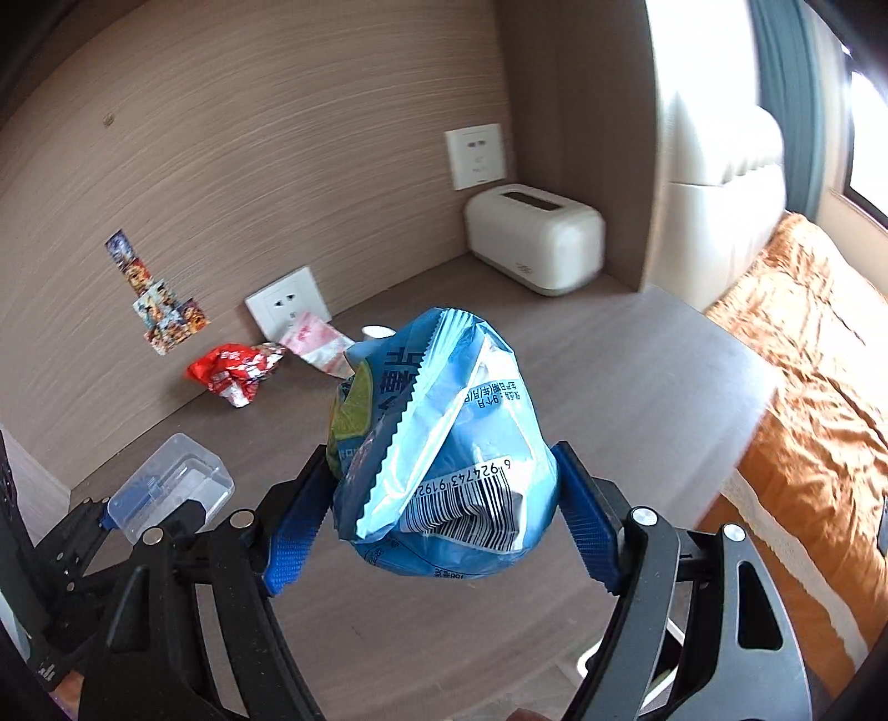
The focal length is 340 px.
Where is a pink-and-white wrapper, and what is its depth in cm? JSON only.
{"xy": [319, 347], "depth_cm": 37.0}
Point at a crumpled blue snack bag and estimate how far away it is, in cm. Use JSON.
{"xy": [444, 455], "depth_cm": 8.4}
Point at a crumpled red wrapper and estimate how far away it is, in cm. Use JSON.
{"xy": [236, 372], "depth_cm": 31.7}
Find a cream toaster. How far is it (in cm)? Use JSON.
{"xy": [536, 239], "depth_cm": 34.0}
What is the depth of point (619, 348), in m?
0.311
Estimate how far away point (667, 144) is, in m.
0.238
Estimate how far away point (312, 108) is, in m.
0.263
